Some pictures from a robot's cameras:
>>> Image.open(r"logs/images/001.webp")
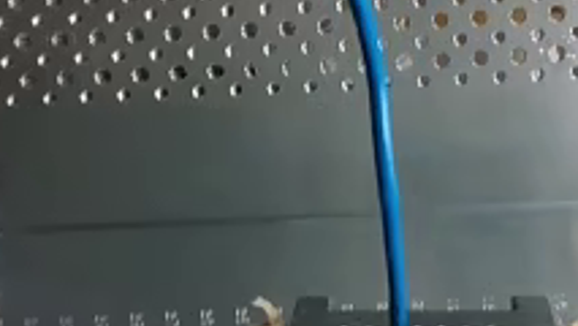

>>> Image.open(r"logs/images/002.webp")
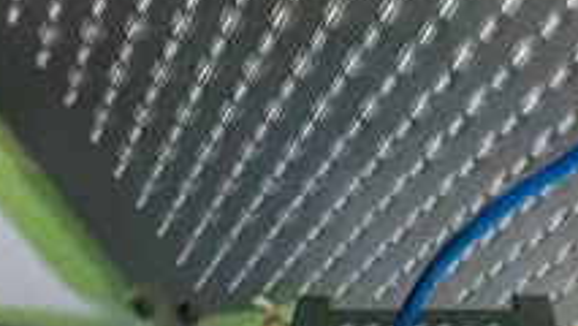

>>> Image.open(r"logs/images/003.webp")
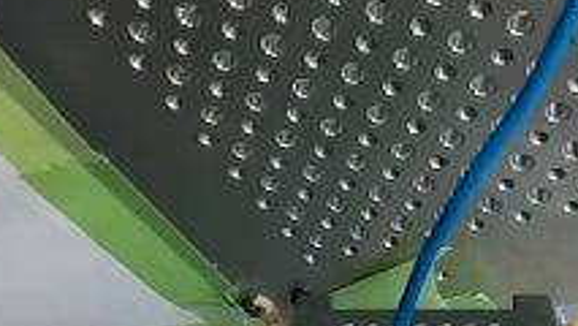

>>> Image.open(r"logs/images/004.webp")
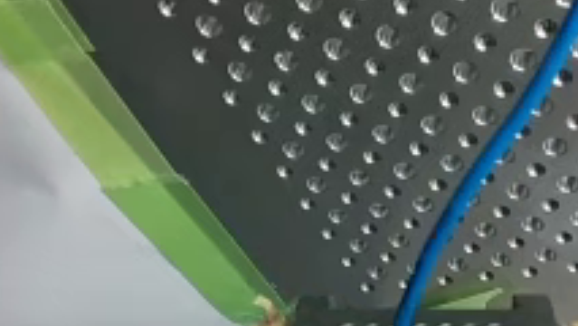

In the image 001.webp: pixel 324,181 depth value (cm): 44.7
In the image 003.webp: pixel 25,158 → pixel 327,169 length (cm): 12.6
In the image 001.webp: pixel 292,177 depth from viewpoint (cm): 45.0
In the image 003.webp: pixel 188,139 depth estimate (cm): 33.1
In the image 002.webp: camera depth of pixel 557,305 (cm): 34.2
